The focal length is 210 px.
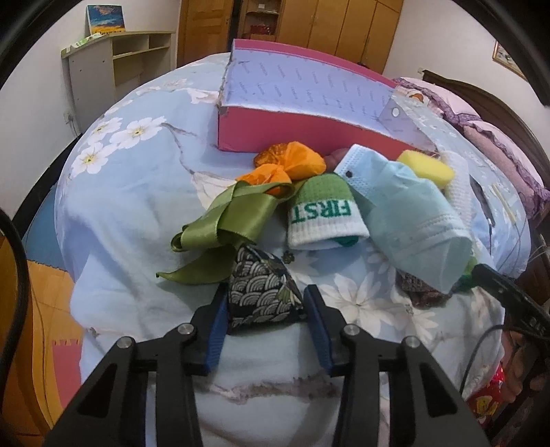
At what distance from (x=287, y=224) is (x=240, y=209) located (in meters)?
0.056

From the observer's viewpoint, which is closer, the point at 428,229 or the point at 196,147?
the point at 428,229

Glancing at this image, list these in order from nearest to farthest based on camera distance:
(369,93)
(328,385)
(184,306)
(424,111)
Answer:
(328,385) < (184,306) < (369,93) < (424,111)

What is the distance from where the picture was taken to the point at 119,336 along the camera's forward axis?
92 millimetres

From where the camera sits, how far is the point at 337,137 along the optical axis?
0.574 feet

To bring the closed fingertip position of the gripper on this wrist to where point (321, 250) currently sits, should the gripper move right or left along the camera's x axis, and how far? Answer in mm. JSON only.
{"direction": "right", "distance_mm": 41}

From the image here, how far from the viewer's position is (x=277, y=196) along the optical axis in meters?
0.126

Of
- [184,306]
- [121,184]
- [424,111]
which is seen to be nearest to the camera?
[184,306]

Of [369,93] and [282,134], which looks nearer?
[282,134]

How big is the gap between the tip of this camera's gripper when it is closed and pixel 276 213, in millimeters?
58

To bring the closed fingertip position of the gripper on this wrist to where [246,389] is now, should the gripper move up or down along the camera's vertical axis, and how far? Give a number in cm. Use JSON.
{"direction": "down", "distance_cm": 4.0}

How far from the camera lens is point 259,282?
0.325ft

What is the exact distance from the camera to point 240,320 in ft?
0.328

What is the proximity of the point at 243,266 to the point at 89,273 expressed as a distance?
0.115m

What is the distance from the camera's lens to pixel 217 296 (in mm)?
102

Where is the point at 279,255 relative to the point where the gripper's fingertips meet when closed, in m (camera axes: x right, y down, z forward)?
(0.009, -0.021, 0.014)

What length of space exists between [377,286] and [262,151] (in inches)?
5.80

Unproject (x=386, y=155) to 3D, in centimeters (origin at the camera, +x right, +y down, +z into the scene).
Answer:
(13.3, -8.7, 19.4)

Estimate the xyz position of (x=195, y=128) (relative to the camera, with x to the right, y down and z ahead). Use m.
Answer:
(-0.078, -0.116, 0.201)

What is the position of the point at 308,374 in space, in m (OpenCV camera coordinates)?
(0.022, 0.072, 0.090)

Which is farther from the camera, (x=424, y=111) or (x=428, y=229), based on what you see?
(x=424, y=111)

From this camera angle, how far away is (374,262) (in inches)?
5.90

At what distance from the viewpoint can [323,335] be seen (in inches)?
3.03

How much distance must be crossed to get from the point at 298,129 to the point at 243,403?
0.200 m

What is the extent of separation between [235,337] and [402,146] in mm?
237

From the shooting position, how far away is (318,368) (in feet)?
0.302

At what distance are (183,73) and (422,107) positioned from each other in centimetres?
135.7
